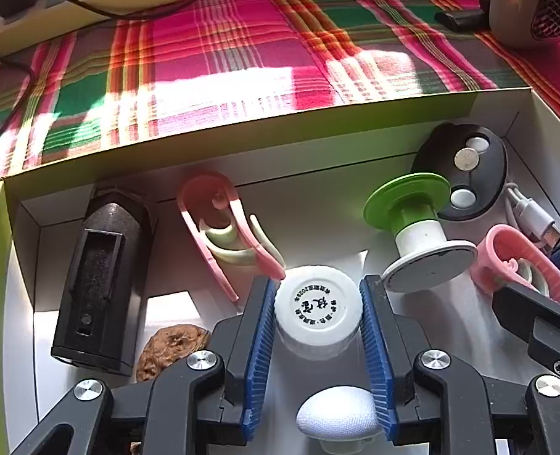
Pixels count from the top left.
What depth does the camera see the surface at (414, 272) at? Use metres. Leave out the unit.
0.116
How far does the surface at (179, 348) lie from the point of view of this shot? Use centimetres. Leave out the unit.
10.3
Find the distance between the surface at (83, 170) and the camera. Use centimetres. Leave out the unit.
12.9
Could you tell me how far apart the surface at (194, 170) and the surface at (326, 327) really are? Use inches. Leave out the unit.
3.0
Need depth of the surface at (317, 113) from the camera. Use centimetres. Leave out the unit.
13.6
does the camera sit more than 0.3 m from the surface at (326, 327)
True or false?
false
